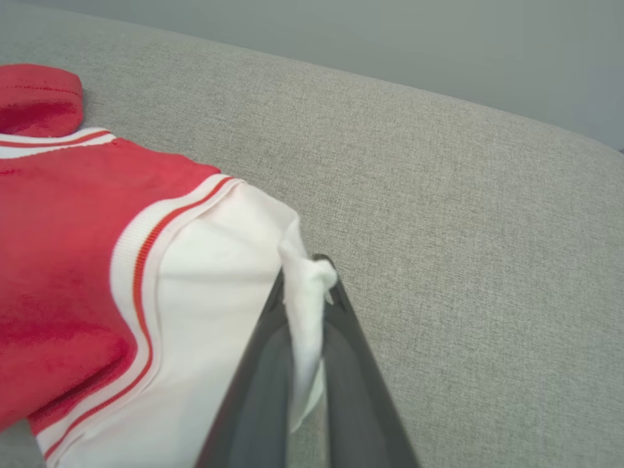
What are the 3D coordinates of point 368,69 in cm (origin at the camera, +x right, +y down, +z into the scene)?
(8.2, -23.7, 46.0)

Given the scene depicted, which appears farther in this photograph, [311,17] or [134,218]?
[311,17]

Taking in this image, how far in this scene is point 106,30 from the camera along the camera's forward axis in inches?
10.29

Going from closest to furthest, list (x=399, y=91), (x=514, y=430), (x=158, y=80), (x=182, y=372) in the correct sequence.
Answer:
(x=182, y=372) → (x=514, y=430) → (x=158, y=80) → (x=399, y=91)

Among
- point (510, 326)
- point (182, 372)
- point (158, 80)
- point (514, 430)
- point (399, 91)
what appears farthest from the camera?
point (399, 91)

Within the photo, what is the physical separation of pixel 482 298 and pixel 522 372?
0.045 m

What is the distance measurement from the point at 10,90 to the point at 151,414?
21.0cm

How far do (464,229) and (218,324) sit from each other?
16.7 cm

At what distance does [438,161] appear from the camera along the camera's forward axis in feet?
0.785

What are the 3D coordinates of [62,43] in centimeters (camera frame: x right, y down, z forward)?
(-20.7, -15.9, 24.5)

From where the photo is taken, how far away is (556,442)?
175 mm

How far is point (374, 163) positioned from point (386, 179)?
0.015 meters

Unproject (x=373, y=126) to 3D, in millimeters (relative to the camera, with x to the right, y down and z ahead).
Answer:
(47, -83, 248)

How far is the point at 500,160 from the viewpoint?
9.82 inches

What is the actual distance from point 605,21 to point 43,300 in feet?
1.760

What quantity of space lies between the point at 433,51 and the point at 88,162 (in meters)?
0.419

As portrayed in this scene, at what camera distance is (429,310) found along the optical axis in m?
0.190

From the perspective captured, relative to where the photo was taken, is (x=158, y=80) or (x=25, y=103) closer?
(x=25, y=103)

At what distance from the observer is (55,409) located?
0.134m

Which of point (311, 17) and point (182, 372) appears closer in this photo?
point (182, 372)

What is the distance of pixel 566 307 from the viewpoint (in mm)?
207

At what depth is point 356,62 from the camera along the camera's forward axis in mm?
455

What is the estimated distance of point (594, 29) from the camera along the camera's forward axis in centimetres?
33.9
